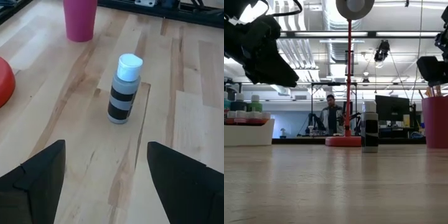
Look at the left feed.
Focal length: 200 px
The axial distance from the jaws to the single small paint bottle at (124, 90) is 142 millimeters.
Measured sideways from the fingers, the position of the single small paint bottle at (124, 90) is 33 millimeters right.
